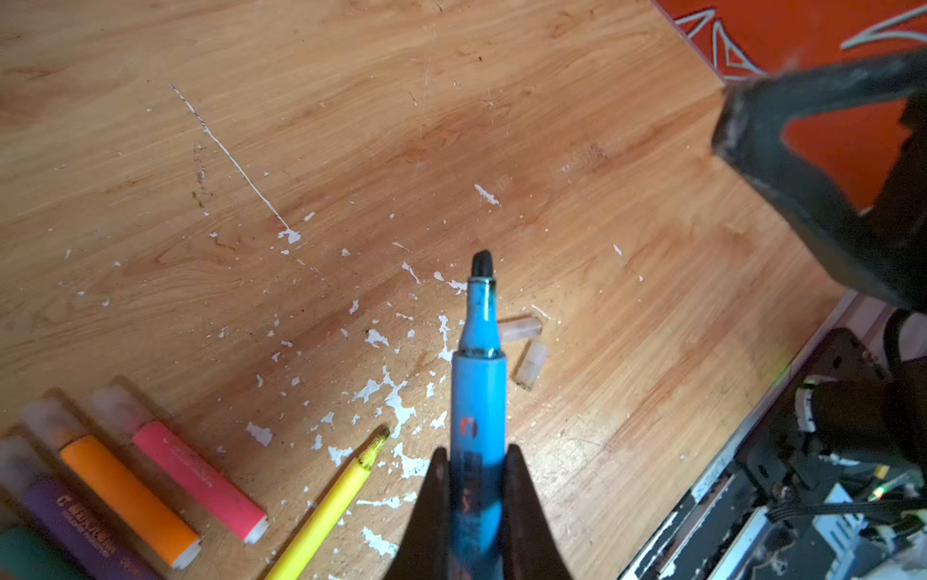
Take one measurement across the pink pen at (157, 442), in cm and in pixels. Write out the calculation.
Physical span ≈ 13.5 cm
Endpoints: (99, 391), (262, 534)
Apparent span = sqrt((262 - 99)^2 + (534 - 391)^2) = 217 px
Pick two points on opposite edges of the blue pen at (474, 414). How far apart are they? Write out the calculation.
Physical span ≈ 1.3 cm
Endpoints: (451, 414), (505, 415)
Apparent span = sqrt((505 - 451)^2 + (415 - 414)^2) = 54 px
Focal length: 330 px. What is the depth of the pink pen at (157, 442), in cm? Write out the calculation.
Distance = focal length * physical span / apparent span = 330 * 13.5 / 217 = 20.5 cm
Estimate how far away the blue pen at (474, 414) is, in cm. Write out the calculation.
Distance = focal length * physical span / apparent span = 330 * 1.3 / 54 = 7.9 cm
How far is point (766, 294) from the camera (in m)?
0.34
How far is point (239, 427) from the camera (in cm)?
22.6
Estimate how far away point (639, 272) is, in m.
0.32
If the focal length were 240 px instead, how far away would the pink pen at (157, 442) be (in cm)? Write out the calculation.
Distance = focal length * physical span / apparent span = 240 * 13.5 / 217 = 14.9 cm
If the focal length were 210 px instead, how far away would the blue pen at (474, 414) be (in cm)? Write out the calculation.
Distance = focal length * physical span / apparent span = 210 * 1.3 / 54 = 5.1 cm
